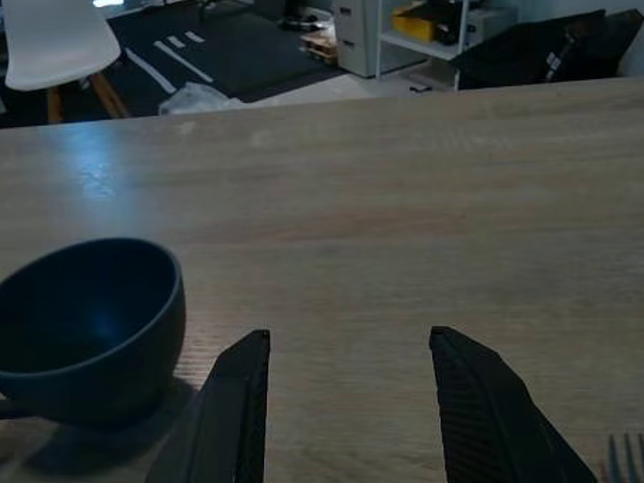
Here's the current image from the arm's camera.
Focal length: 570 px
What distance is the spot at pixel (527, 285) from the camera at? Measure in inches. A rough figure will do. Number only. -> 13
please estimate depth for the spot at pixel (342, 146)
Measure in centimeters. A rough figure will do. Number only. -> 49
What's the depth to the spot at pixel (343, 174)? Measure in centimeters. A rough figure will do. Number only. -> 45
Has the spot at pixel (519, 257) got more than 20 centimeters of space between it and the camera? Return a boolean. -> True
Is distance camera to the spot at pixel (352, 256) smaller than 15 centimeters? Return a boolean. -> False
